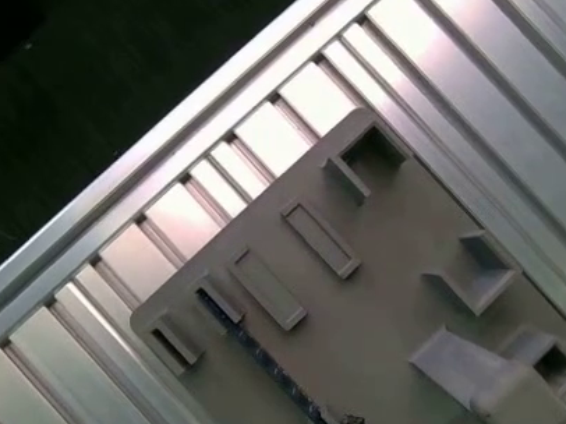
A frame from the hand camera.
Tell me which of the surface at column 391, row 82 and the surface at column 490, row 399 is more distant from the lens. Between the surface at column 391, row 82 and the surface at column 490, row 399, the more distant from the lens is the surface at column 391, row 82.
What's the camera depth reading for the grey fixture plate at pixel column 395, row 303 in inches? The depth at the grey fixture plate at pixel column 395, row 303 is 13.8 inches.
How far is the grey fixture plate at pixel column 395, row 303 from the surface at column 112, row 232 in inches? The distance from the grey fixture plate at pixel column 395, row 303 to the surface at column 112, row 232 is 7.5 inches.
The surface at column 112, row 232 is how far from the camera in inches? The z-distance from the camera to the surface at column 112, row 232 is 14.3 inches.
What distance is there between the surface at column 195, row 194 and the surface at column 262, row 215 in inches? Taking depth into account, the surface at column 195, row 194 and the surface at column 262, row 215 are 1.9 inches apart.
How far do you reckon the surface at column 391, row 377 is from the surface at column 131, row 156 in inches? The Euclidean distance from the surface at column 391, row 377 to the surface at column 131, row 156 measures 8.7 inches.
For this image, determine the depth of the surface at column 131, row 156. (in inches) Measured from the camera, the surface at column 131, row 156 is 14.4 inches away.
